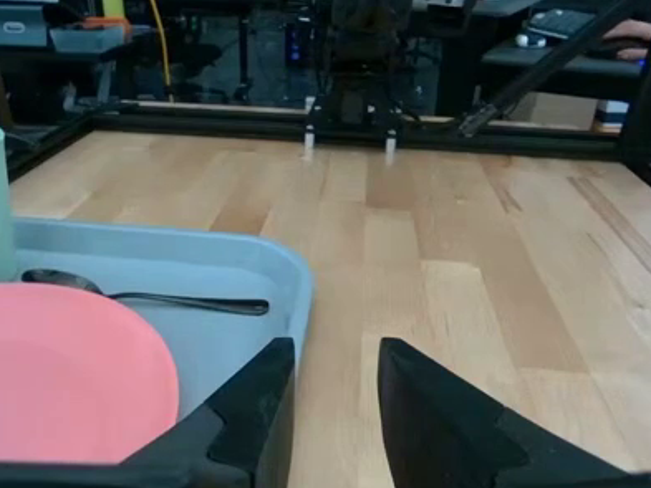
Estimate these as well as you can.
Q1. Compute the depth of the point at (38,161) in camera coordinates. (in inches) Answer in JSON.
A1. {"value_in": 23.7}

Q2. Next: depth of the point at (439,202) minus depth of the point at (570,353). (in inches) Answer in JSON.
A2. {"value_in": 8.1}

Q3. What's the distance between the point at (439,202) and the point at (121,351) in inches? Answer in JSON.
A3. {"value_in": 14.5}

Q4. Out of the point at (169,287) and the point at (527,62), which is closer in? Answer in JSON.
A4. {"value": "point at (169,287)"}

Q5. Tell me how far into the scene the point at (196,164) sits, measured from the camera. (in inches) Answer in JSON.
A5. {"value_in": 24.8}

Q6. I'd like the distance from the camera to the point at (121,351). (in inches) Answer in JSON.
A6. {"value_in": 13.1}

